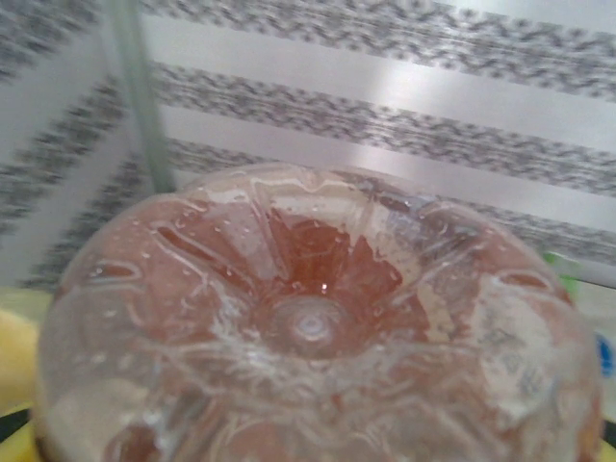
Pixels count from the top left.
point [257, 104] rearward offset from point [399, 55] (cm): 9.3
estimated depth of point [549, 223] (cm): 61.0
distance camera to point [282, 134] (cm): 59.3
viewer distance to point [20, 220] (cm): 42.4
point [320, 68] z distance from camera (cm): 50.5
point [352, 163] distance from viewpoint (cm): 60.6
Euclidean point [257, 104]–point [282, 134] (cm): 5.9
